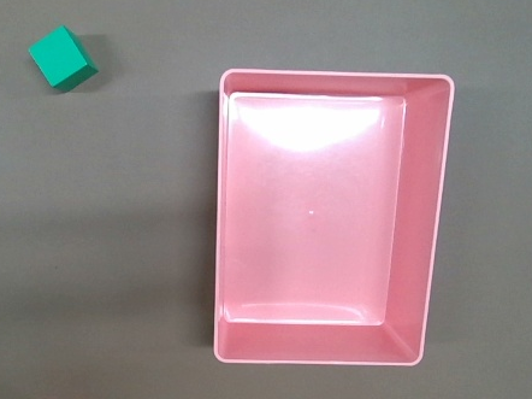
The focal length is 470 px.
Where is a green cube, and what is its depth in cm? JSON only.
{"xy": [58, 54], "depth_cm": 51.2}
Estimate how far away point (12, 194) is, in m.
0.595
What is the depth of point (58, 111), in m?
0.573
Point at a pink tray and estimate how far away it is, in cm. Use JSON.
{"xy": [331, 169], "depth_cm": 58.7}
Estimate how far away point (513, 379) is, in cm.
64.8
